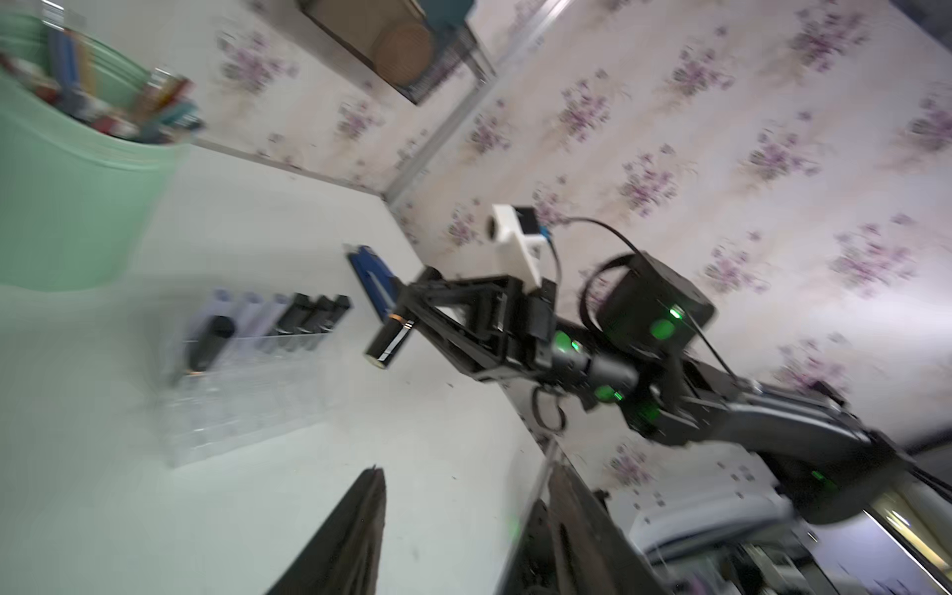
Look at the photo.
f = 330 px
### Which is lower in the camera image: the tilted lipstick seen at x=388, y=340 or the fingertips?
The fingertips are lower in the camera image.

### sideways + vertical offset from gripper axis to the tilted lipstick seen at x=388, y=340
Go 5.9 centimeters left and 4.9 centimeters down.

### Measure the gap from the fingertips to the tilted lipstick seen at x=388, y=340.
Something like 15.8 centimeters.

